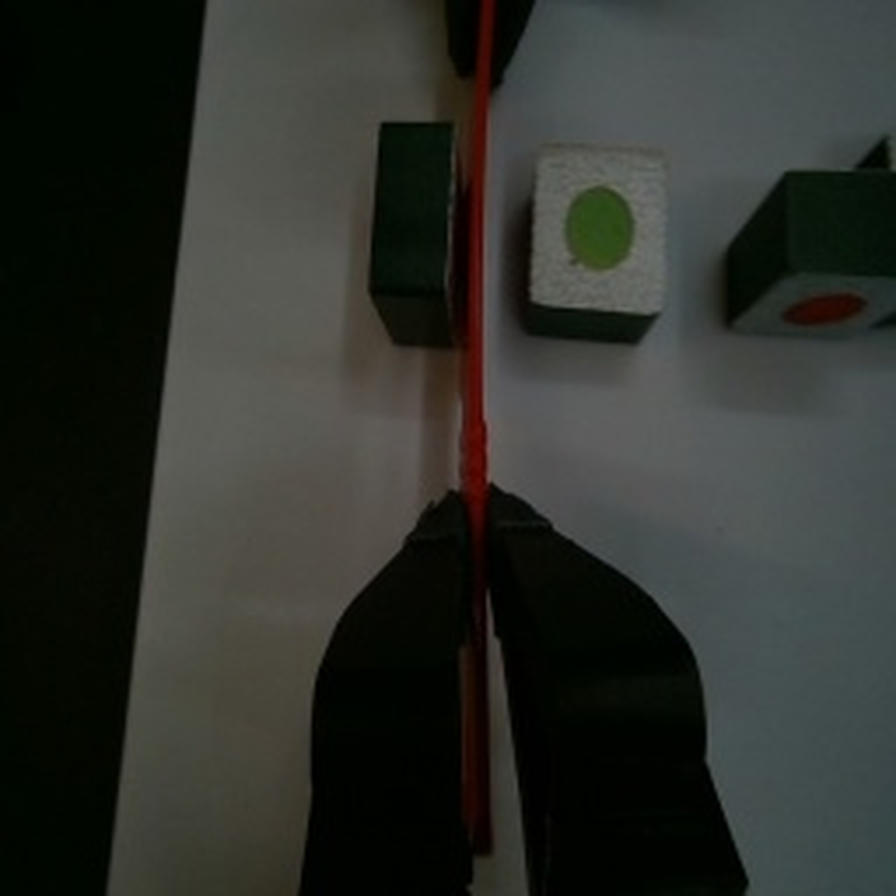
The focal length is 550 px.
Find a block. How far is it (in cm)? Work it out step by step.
Location: (600, 215)
Opposite edges: (534, 240), (663, 248)
Apparent span = √((663 − 534)² + (248 − 240)²) = 129 px
Physical span ≈ 3.3 cm
Depth = focal length × physical span ÷ apparent span = 550 × 3.3 ÷ 129 = 14.1 cm
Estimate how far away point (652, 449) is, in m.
0.163
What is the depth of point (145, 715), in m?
0.165
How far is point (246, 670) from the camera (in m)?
0.164
